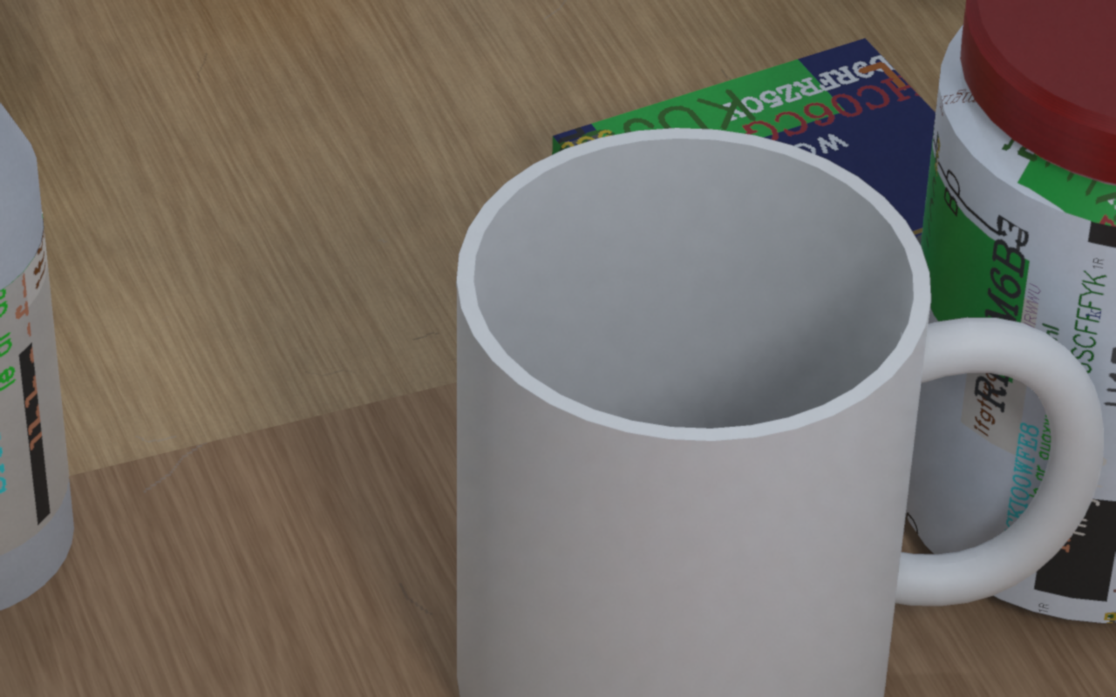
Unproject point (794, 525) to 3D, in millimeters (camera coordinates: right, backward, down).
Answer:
(41, -625, 31)

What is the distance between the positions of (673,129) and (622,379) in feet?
0.198

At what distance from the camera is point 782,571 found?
2.073 ft

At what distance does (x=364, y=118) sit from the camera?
2.745 feet

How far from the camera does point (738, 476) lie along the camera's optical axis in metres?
0.612

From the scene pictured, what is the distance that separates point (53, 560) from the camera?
72.0cm

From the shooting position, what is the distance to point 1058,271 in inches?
25.77

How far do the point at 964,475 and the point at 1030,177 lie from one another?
77 millimetres

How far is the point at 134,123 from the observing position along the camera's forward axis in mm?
834

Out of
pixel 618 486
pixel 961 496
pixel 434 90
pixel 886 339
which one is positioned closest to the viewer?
pixel 618 486

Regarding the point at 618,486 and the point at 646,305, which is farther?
the point at 646,305

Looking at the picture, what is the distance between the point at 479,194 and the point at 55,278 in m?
0.098

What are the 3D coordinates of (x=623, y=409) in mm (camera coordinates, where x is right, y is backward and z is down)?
(13, -711, 12)

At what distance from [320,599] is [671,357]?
8.6 cm

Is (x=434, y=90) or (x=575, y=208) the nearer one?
(x=575, y=208)

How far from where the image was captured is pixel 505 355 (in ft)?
2.036

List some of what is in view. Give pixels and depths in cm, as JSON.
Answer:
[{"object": "mug", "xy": [714, 338], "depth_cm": 69.8}]

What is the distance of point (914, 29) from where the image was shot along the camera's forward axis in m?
0.866
